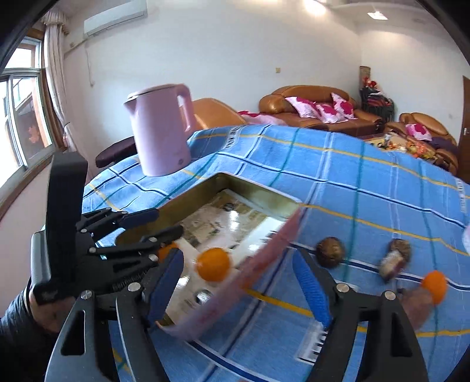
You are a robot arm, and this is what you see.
> Teleop here, how wide is the round dimpled orange at (213, 263) so I can set the jaws, in millimeters? Reply in plain English.
Around 37 mm across.
> How far does the camera sit from the pink kettle, in millimeters? Reply in plain English.
It's 357 mm away.
> Is it the round dimpled orange at (213, 263) or the blue checked cloth that's closer to the camera? Reply in plain English.
The round dimpled orange.
